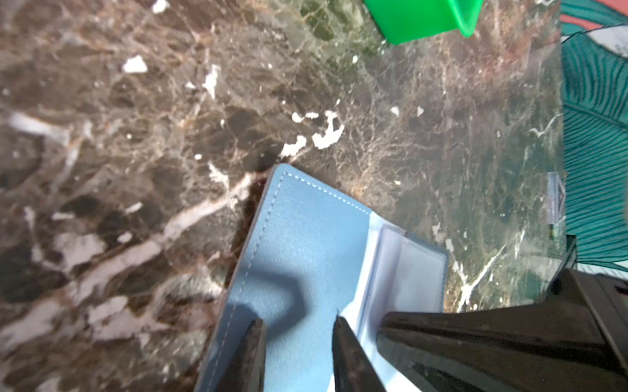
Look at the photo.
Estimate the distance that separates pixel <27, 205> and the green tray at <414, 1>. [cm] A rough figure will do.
15 centimetres
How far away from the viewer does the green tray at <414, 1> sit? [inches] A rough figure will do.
5 inches
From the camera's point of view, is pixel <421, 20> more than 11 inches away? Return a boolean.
false
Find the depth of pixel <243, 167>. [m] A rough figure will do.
0.09 metres
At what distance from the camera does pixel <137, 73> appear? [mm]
69 millimetres
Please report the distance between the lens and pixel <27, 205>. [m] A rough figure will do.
0.06 metres
